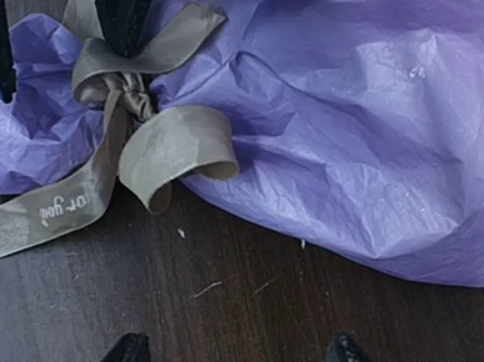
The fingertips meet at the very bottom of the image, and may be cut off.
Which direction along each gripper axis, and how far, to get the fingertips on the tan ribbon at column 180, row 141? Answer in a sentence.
The fingertips will meet the tan ribbon at column 180, row 141 after a gripper-frame move of 0.7in to the left, 1.0in up and 2.5in forward.
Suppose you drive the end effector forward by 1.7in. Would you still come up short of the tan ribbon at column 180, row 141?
Yep
